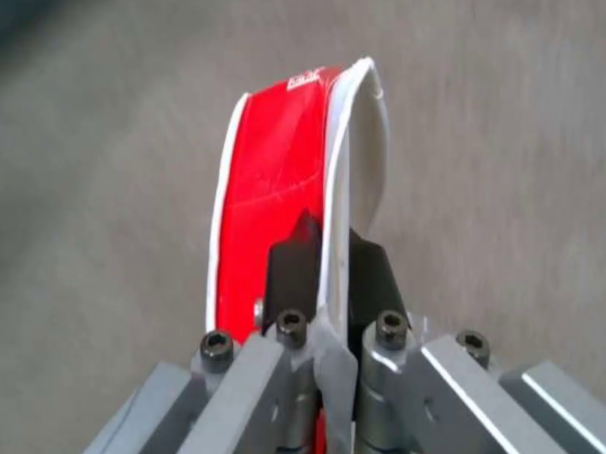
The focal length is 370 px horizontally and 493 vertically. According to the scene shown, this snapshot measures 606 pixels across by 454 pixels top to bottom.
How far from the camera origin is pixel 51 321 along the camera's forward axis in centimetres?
30.0

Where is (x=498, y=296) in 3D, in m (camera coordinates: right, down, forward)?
(0.150, 0.040, 0.285)

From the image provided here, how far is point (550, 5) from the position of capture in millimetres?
434

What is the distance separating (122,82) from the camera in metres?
0.44

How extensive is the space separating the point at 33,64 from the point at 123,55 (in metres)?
0.13

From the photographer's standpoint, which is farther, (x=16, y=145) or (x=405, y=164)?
(x=16, y=145)

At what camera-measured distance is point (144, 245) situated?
1.072ft

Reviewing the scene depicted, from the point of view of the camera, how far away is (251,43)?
1.474 feet

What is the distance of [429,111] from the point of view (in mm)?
377

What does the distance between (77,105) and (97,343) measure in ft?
0.81

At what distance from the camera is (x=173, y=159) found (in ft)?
1.23

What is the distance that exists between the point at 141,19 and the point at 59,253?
283mm

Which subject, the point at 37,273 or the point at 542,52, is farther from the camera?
the point at 542,52

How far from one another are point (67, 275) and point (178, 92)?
19.3cm

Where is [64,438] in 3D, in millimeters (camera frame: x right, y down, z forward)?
(-177, 118, 258)

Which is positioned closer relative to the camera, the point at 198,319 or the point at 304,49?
the point at 198,319

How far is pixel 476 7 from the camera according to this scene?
17.52 inches
